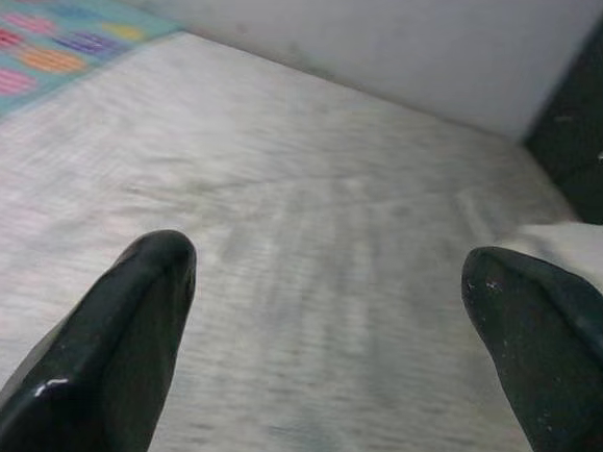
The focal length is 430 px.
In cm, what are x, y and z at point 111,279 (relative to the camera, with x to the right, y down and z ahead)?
(-3.3, 1.0, 7.5)

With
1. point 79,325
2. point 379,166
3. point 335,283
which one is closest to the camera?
point 79,325

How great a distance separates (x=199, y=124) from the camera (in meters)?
0.914

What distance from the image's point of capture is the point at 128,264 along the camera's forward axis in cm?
8.0

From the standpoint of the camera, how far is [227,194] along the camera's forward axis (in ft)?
2.420

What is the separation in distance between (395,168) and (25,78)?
0.817 m

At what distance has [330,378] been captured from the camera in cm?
49.2

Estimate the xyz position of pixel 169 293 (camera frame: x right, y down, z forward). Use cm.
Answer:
(-2.6, 1.3, 8.3)

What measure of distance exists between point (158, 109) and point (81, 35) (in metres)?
0.415

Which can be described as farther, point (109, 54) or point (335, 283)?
point (109, 54)

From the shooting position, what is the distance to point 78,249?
54.5 cm

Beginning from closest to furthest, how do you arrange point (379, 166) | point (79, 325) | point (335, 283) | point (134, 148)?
point (79, 325)
point (335, 283)
point (134, 148)
point (379, 166)

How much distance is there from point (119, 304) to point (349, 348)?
1.634 ft

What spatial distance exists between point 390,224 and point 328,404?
421 mm

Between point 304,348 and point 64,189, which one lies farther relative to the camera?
point 64,189

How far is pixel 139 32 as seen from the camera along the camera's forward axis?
1.253 m

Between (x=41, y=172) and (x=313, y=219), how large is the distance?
0.437 metres

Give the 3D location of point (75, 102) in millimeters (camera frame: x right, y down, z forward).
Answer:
(-450, -246, 850)

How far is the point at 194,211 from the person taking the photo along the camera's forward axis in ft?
2.213

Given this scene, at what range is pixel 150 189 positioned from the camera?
2.267 feet

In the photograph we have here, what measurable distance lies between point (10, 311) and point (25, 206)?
0.619 ft

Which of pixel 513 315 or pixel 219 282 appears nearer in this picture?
pixel 513 315

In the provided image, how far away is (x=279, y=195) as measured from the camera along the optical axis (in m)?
0.779
